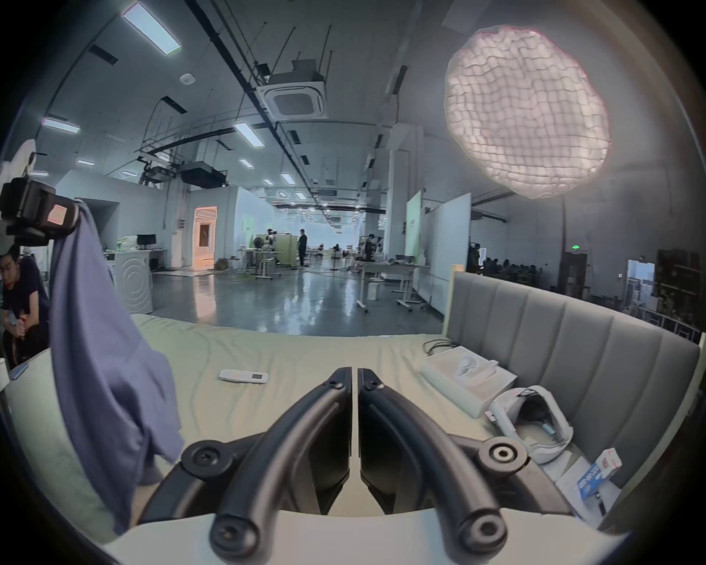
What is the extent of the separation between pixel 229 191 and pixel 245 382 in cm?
755.3

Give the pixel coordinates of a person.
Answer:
(23, 290)

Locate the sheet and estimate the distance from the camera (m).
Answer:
(305, 355), 0.797 m

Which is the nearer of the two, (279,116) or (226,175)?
(279,116)

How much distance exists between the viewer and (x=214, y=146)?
4.989m

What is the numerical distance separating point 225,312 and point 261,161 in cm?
610.7

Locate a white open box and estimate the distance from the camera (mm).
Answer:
(467, 376), 534 mm

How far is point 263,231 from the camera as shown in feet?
22.711

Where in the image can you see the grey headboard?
(573, 344)

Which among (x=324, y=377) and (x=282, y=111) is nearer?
(x=324, y=377)

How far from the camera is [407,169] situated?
18.727 ft

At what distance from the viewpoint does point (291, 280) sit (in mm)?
5421

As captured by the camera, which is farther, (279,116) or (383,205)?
(383,205)

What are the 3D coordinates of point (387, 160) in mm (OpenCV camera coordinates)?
(1177, -4157, 6311)

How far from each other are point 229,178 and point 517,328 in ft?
28.313

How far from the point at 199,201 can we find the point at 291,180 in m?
3.496

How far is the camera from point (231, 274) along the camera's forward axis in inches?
222.43

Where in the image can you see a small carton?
(599, 474)

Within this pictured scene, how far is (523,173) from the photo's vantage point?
27.64 inches

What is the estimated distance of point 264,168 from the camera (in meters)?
6.465

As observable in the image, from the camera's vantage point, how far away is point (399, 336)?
1048mm

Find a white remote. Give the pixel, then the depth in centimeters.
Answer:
(243, 376), 57.7 centimeters

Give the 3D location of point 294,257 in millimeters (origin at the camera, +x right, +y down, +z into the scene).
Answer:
(-1924, -825, 6736)
